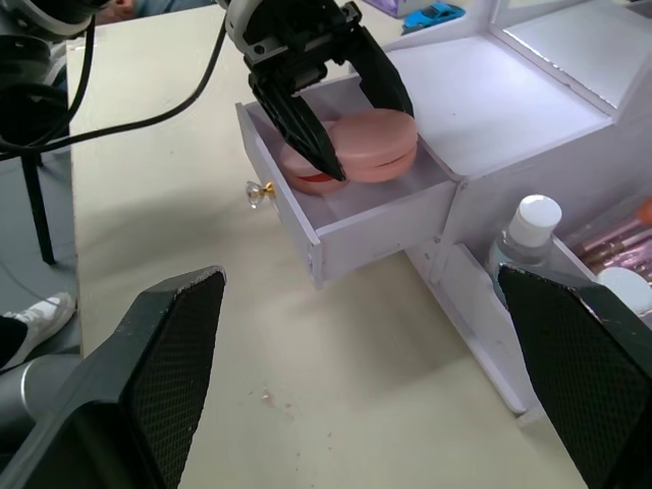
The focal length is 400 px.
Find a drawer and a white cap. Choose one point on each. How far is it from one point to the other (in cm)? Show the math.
Drawer: at (349, 228), depth ≈ 22.0 cm
White cap: at (537, 218), depth ≈ 22.1 cm
Offset across the image ≈ 10.4 cm
Depth offset = 22.1 - 22.0 = 0.1 cm
Straight-line distance = √(offset across the image² + depth offset²) = √(10.4² + 0.1²) = 10.4 cm
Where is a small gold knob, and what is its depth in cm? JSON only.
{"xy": [257, 193], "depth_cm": 26.5}
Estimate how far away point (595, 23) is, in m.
0.34
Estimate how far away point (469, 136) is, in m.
0.26
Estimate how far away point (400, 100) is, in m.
0.25
